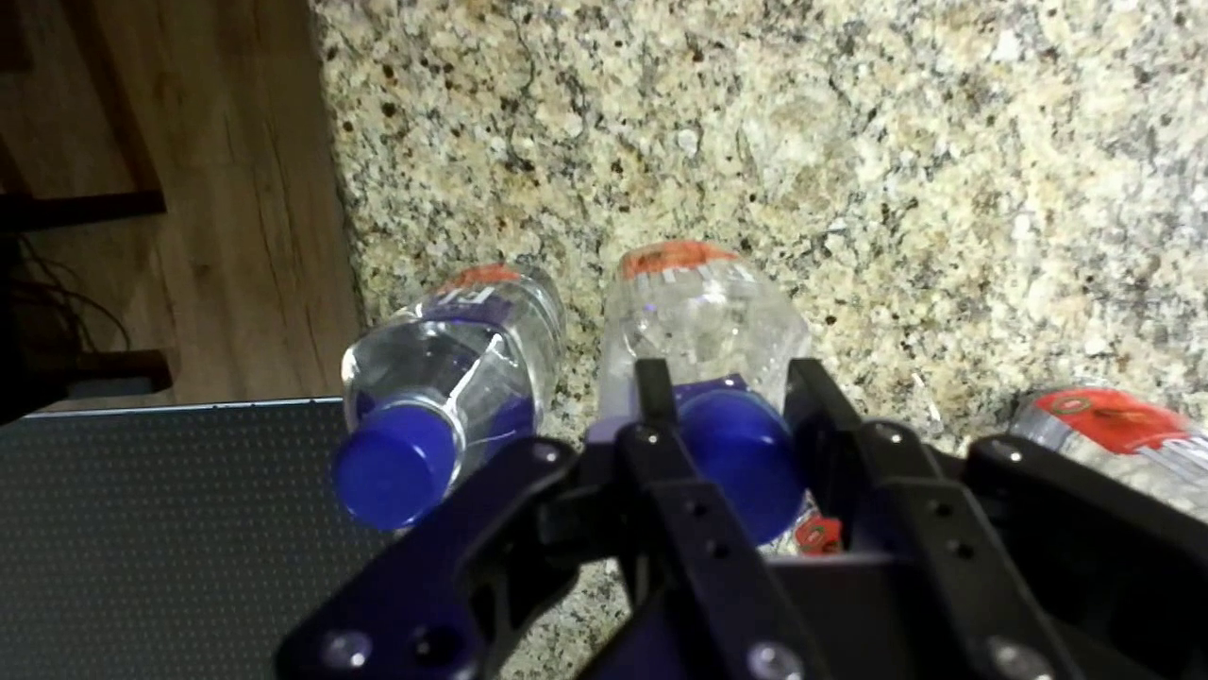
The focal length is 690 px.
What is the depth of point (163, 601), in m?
1.425
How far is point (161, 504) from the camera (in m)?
1.371
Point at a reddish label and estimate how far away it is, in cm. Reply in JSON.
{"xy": [1117, 421], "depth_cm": 30.4}
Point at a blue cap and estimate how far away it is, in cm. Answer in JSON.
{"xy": [396, 459], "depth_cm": 18.5}
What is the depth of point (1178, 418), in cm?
30.2
